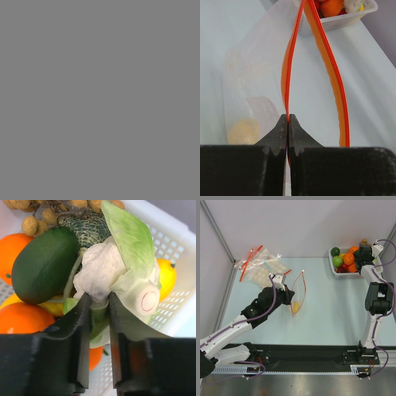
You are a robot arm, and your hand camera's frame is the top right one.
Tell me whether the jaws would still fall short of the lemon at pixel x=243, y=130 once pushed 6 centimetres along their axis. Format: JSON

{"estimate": true}

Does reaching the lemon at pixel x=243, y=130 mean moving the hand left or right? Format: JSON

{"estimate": "left"}

